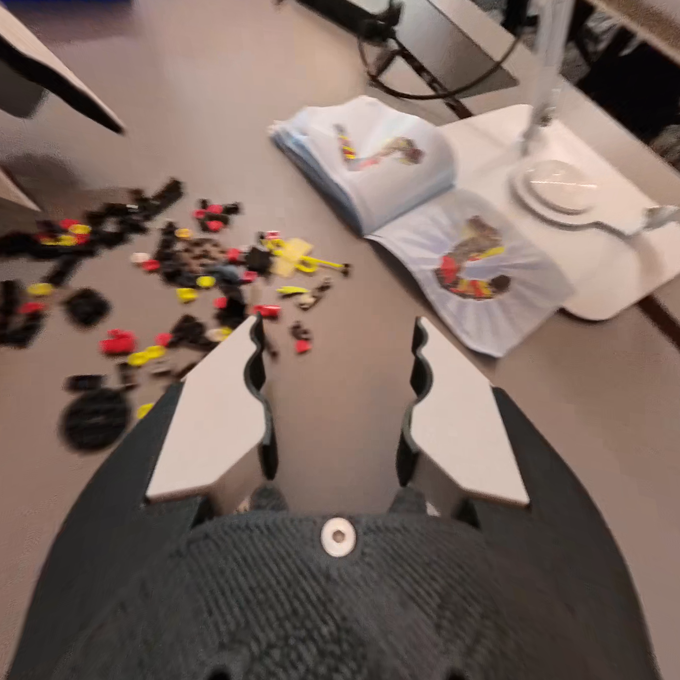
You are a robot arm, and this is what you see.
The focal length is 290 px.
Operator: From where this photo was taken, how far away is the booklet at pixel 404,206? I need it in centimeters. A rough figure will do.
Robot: Close to 23 cm.
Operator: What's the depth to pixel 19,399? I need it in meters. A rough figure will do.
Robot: It's about 0.15 m away.
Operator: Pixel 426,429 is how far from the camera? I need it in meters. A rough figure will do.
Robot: Roughly 0.07 m from the viewpoint.
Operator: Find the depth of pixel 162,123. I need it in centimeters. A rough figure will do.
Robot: It's roughly 24 cm from the lens.
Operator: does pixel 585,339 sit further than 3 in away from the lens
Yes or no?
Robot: yes
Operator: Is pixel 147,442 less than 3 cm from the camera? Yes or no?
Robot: no
